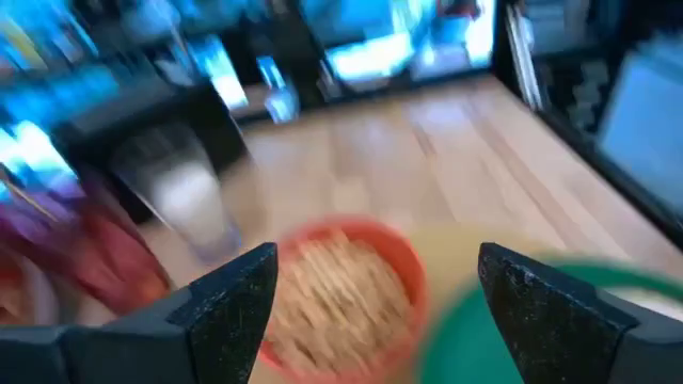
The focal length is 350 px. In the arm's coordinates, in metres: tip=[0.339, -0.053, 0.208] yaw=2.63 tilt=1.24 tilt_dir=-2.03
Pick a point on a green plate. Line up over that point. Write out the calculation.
Green plate: at (465, 356)
Spot straight below the gripper: below the picture
Error right in the picture ≈ 0.053 m
Error up in the picture ≈ 0.059 m
Picture right, in the arm's axes = (cos(yaw), sin(yaw)) = (cos(2.63), sin(2.63)) = (-0.872, 0.490)
Picture up, in the arm's axes = (-sin(yaw), cos(yaw)) = (-0.490, -0.872)
Move = error right * picture right + error up * picture up = 0.053 * (-0.872, 0.490) + 0.059 * (-0.490, -0.872) = (-0.075, -0.025) m
New position = tip + move = (0.339, -0.053) + (-0.075, -0.025) = (0.264, -0.078) m
Length of the move = sqrt((-0.075)^2 + (-0.025)^2) = 0.079 m
Lined up before moving (within 0.02 m)? 0.079 >= 0.02, so no
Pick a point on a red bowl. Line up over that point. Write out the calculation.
Red bowl: at (361, 228)
Spot straight below the gripper: below the picture
Error right in the picture ≈ -0.020 m
Error up in the picture ≈ 0.163 m
Picture right, in the arm's axes = (cos(yaw), sin(yaw)) = (cos(2.63), sin(2.63)) = (-0.872, 0.490)
Picture up, in the arm's axes = (-sin(yaw), cos(yaw)) = (-0.490, -0.872)
Move = error right * picture right + error up * picture up = -0.020 * (-0.872, 0.490) + 0.163 * (-0.490, -0.872) = (-0.062, -0.152) m
New position = tip + move = (0.339, -0.053) + (-0.062, -0.152) = (0.277, -0.205) m
Length of the move = sqrt((-0.062)^2 + (-0.152)^2) = 0.164 m
Lined up before moving (within 0.02 m)? 0.164 >= 0.02, so no
